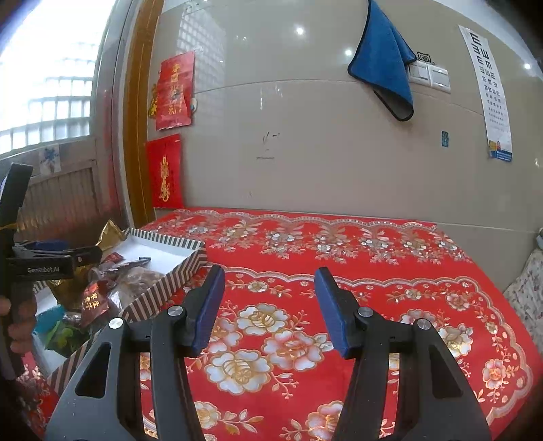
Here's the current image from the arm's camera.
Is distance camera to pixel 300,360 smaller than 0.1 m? Nope.
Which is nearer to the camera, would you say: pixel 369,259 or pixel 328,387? Pixel 328,387.
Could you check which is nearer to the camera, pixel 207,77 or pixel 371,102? Pixel 371,102.
